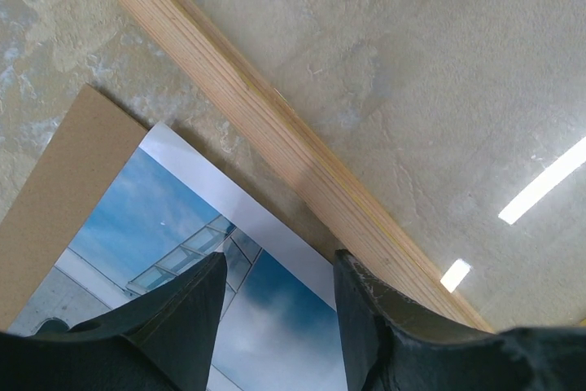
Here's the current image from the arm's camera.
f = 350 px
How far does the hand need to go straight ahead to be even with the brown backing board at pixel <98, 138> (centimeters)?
approximately 4.2 centimeters

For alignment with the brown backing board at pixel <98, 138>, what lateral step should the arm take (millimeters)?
left 80 millimeters

